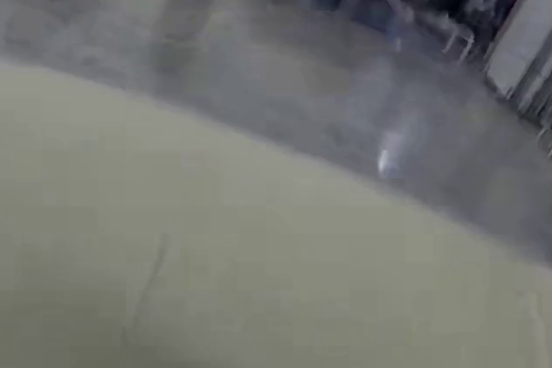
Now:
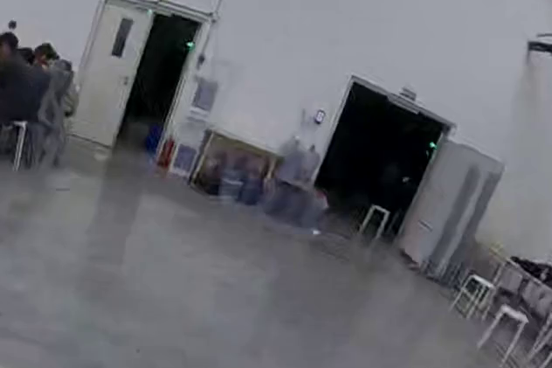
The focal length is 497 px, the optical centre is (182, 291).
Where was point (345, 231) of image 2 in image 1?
[429, 49]
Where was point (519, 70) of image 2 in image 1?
out of view
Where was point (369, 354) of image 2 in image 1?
[454, 165]
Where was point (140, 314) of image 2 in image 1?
[219, 89]
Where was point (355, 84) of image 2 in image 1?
out of view
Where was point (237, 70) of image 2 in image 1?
out of view
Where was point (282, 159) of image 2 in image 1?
out of view
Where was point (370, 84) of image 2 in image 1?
out of view
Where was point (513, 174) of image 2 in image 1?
out of view
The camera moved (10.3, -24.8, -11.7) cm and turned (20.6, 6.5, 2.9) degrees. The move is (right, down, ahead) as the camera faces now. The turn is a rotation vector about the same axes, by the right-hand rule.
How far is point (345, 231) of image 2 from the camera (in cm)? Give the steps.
Same point in image 1: (429, 49)
Lens distortion: too large to triangulate
Depth by eye ≈ 684.2 cm
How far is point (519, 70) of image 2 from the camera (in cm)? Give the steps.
Same point in image 1: out of view, so can't triangulate
Depth by eye ≈ 572.9 cm
